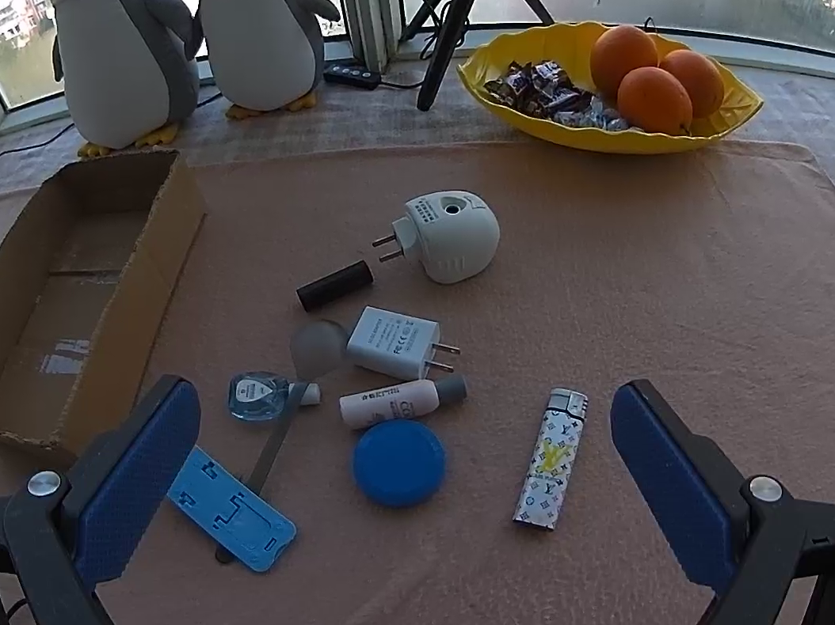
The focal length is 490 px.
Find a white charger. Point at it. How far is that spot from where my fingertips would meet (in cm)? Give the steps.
Where the fingertips would meet: at (407, 375), depth ≈ 12.9 cm
White charger: at (394, 345), depth ≈ 28.2 cm
Forward = object depth - fingertip depth = 28.2 - 12.9 = 15.3 cm
Right of the fingertips ≈ -0.7 cm
Down from the fingertips ≈ 2.5 cm
Distance = √(forward² + right² + down²) = √(15.3² + (-0.7)² + 2.5²) = 15.5 cm
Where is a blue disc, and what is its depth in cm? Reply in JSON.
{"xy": [398, 459], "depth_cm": 24.3}
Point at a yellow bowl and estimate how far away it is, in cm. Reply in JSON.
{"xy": [566, 41], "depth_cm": 48.9}
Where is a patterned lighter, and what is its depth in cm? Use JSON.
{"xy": [539, 505], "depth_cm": 21.9}
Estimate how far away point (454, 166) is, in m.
0.419
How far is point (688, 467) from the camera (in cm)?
7.1
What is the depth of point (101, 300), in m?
0.350
